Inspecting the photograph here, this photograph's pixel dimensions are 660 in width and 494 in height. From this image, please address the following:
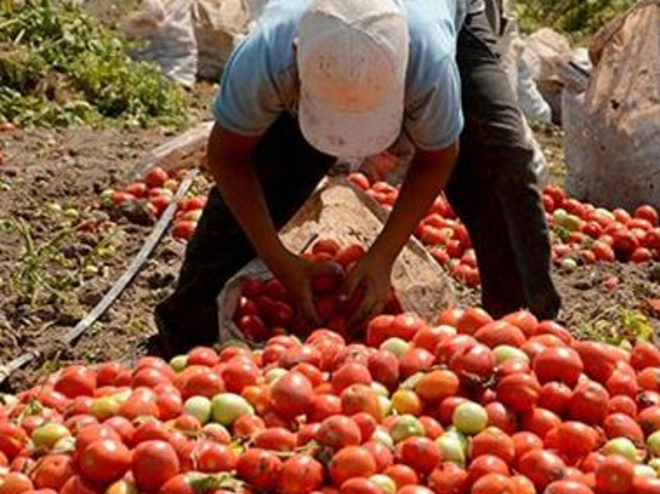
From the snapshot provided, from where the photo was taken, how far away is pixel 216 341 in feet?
17.0

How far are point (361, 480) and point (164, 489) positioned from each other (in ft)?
1.48

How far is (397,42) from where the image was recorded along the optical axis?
4.07 metres

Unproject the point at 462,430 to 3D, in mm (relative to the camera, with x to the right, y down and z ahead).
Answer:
(329, 457, 3876)

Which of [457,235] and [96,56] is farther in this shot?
[96,56]

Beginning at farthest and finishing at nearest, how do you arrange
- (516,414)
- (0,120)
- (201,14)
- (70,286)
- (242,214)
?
1. (201,14)
2. (0,120)
3. (70,286)
4. (242,214)
5. (516,414)

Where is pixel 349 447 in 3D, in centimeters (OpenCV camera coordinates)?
(5, 47, 367)

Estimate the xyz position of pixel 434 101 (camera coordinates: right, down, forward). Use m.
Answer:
(0.29, -0.41, 4.37)

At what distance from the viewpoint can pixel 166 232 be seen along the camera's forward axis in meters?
6.75

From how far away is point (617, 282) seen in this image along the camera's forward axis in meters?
6.18

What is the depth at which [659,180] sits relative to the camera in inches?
277

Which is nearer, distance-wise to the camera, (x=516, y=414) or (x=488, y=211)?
(x=516, y=414)

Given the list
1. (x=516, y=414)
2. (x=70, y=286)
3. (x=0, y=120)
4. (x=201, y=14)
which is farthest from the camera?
(x=201, y=14)

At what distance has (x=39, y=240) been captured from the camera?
22.1 ft

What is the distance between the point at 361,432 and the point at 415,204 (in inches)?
43.7

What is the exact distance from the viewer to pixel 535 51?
9.18 m

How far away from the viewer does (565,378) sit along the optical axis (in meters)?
3.99

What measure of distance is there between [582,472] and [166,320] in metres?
1.91

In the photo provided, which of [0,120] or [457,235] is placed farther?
[0,120]

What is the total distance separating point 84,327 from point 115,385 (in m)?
1.29

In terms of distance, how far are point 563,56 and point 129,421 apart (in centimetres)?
565

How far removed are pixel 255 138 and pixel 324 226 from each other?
0.78 m

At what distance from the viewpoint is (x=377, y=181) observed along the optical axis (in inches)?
274
